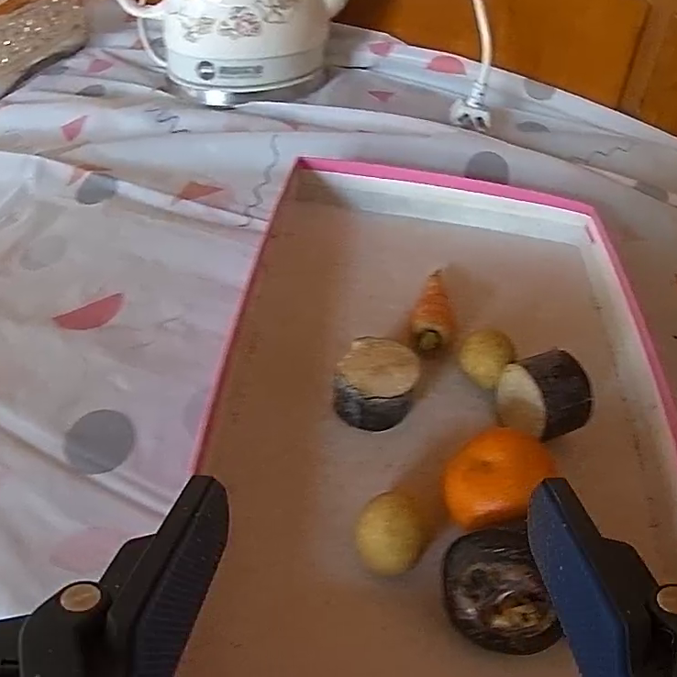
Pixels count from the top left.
Considering only width, is the pale round vegetable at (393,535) narrow enough to pass between fingers opened to 2.4 inches? True or false?
True.
Is the tray at (316,662) down or up from the silver tissue box at (21,25) as it appears in the image?
Down.
Which way, left or right, should the dark round fruit at (495,596) be dragged across the image to reach the pale round vegetable?
Left.
The silver tissue box at (21,25) stays put; if you carried the dark round fruit at (495,596) there, would you move it right or left across the image?
Left.
Hey, in this wrist-cam shot, is the pale round vegetable down or up from the silver tissue box at (21,25)?
Down.
Along the horizontal axis of the image, is the dark round fruit at (495,596) left or right of the tray at (316,662)?
Right.
to bring the pale round vegetable to the silver tissue box at (21,25), closer to camera or farther from camera?
Farther.
